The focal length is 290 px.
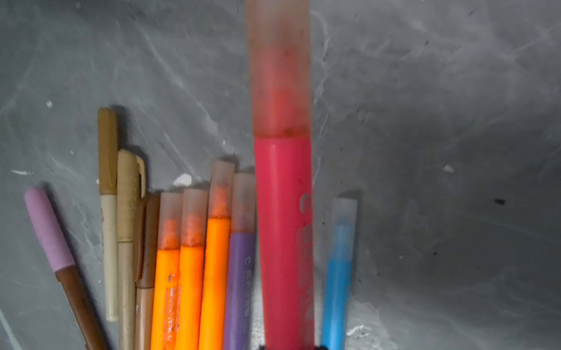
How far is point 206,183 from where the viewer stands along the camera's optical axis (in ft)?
0.660

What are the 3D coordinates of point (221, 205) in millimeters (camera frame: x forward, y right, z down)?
(186, -37, 19)

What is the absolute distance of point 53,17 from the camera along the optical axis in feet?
0.773

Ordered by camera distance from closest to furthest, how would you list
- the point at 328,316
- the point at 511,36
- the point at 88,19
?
the point at 328,316 → the point at 511,36 → the point at 88,19

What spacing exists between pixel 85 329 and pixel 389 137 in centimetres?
23.3

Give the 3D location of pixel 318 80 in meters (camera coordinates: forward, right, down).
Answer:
(0.201, 0.026, -0.060)

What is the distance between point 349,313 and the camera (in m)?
0.178

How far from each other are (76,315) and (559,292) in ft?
0.998

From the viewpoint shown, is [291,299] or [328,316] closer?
[291,299]

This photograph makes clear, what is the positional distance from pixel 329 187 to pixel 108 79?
0.585 ft

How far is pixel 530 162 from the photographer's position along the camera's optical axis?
176 mm

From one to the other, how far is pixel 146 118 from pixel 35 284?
0.452ft

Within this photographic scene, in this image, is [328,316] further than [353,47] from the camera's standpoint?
No

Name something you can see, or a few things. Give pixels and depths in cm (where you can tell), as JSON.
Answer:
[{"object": "red pen", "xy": [284, 239]}, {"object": "pink cap", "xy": [46, 225], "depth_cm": 20.1}, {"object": "frosted cap", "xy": [276, 47]}]

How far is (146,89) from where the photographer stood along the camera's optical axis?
217 mm

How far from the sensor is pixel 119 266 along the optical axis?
0.190 meters

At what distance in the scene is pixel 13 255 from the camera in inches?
8.39

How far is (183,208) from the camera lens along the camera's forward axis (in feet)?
0.617
